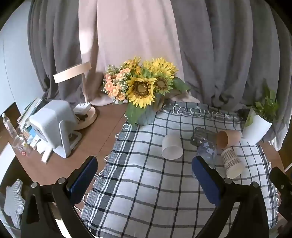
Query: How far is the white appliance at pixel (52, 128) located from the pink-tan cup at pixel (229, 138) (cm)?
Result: roughly 61cm
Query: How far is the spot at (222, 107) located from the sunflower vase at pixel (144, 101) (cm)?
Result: roughly 45cm
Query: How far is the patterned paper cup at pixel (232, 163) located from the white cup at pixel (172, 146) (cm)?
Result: roughly 21cm
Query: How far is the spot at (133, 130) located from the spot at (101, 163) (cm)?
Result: roughly 19cm
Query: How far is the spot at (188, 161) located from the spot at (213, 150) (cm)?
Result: roughly 9cm
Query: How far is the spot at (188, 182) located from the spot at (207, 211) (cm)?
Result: roughly 11cm
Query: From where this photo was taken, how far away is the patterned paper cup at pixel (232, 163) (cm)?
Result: roughly 26cm
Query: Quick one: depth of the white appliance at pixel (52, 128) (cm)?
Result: roughly 28cm
